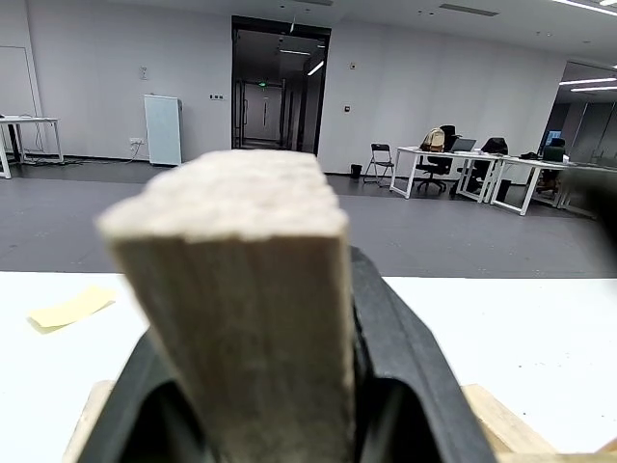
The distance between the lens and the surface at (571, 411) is 28 cm.
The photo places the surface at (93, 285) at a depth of 40 cm.
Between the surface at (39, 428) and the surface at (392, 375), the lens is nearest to the surface at (392, 375).
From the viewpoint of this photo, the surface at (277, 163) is 6 cm away.
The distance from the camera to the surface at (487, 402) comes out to 25 cm.
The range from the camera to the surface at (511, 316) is 42 cm.
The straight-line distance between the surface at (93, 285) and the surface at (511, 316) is 59 cm.
